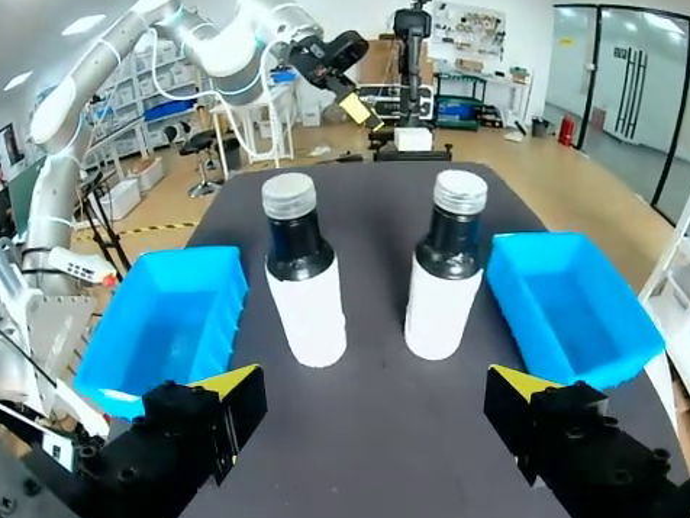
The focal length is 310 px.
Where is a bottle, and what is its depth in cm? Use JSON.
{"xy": [445, 261], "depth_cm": 25.0}
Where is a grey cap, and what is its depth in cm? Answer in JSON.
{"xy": [287, 193], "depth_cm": 20.0}
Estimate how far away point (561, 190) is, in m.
2.41
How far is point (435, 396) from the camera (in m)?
0.29
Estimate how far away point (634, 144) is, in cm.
253.6
